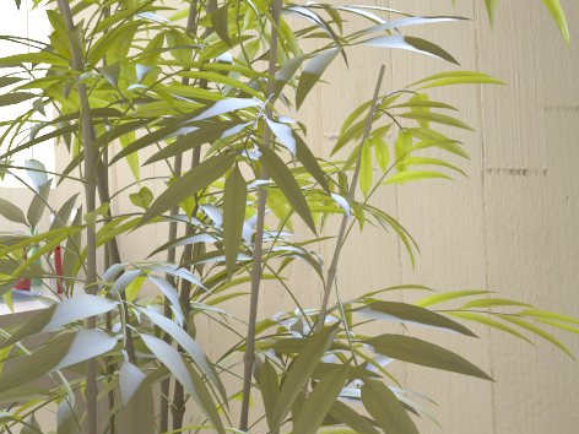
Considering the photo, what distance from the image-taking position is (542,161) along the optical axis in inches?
54.0

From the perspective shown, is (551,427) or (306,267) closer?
(551,427)

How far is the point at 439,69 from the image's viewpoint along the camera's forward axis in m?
1.51

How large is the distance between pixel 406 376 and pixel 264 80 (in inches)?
26.7

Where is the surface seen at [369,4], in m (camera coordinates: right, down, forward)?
(0.12, -0.32, 1.62)

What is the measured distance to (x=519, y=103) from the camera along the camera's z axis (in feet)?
4.58

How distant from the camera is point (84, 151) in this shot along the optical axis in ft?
3.13

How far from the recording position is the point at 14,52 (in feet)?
9.00

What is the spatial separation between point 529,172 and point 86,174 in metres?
0.65

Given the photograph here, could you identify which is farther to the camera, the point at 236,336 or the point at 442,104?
the point at 236,336

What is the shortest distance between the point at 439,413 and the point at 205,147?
2.36 ft

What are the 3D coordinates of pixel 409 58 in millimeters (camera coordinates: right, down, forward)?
(173, -230, 1562)

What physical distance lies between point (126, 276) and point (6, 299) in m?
0.34

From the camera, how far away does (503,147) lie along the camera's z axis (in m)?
1.43

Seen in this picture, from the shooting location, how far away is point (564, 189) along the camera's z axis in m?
1.35

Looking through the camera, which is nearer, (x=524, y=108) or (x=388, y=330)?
(x=524, y=108)

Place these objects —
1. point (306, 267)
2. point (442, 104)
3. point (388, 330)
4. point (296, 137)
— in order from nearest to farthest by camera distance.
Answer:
point (296, 137), point (442, 104), point (388, 330), point (306, 267)

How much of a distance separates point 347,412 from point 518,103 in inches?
21.8

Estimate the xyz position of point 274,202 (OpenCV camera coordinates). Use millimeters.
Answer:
(-17, -17, 1310)

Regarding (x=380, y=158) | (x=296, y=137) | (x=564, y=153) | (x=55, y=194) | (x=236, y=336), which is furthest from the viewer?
(x=55, y=194)

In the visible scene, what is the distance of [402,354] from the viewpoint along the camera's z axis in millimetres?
865

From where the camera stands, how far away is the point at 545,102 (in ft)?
4.46

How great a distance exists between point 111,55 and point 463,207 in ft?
2.03
